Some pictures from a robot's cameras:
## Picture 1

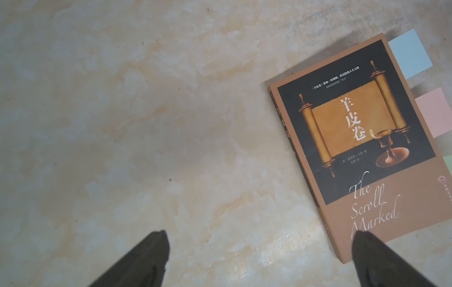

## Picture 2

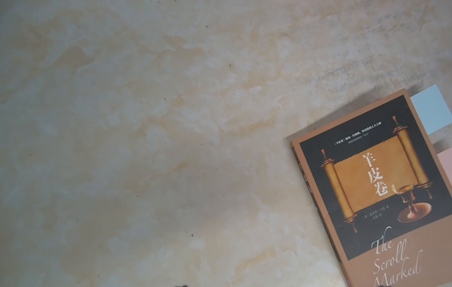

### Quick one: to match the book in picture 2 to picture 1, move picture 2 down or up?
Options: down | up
up

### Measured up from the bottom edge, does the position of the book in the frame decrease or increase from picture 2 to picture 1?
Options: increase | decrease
increase

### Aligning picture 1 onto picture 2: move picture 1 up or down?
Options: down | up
down

